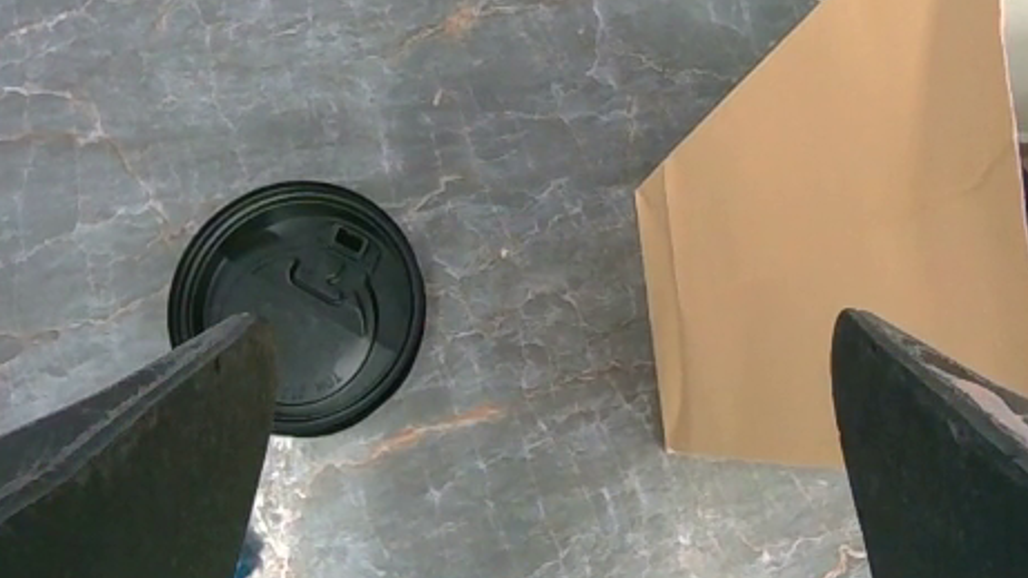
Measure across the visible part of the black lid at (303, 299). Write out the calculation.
Physical span ≈ 9.2 cm
Endpoints: (213, 219), (398, 383)
Apparent span = √((398 − 213)² + (383 − 219)²) = 247 px
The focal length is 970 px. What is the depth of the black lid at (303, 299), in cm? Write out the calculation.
Distance = focal length × physical span ÷ apparent span = 970 × 9.2 ÷ 247 = 36.1 cm
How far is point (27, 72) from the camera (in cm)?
38.8
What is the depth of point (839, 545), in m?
0.40
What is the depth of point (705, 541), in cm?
38.9
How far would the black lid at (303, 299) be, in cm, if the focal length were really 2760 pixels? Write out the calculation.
Distance = focal length × physical span ÷ apparent span = 2760 × 9.2 ÷ 247 = 102.8 cm
